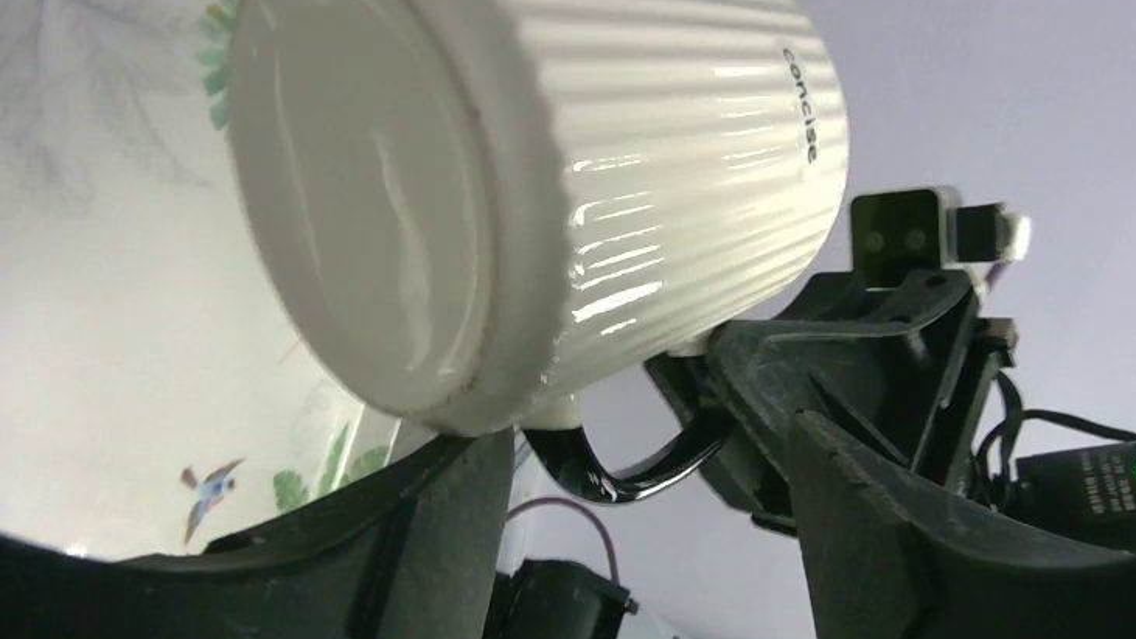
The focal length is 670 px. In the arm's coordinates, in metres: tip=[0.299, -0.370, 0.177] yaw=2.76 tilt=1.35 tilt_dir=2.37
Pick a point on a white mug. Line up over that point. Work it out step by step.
White mug: pixel (536, 131)
Going straight down, the gripper lands at: (44, 270)
Gap right in the image ~ 0.019 m
Gap up in the image ~ 0.073 m
Image right, in the arm's axes = (cos(yaw), sin(yaw)) = (cos(2.76), sin(2.76)) = (-0.928, 0.372)
Image up, in the arm's axes = (-sin(yaw), cos(yaw)) = (-0.372, -0.928)
Move = gap right * image right + gap up * image up = 0.019 * (-0.928, 0.372) + 0.073 * (-0.372, -0.928) = (-0.045, -0.061) m
Goal = tip + move = (0.299, -0.370) + (-0.045, -0.061) = (0.254, -0.431) m
Length of the move = sqrt((-0.045)**2 + (-0.061)**2) = 0.076 m
Lined up already (within 0.02 m)? 0.076 >= 0.02, so no
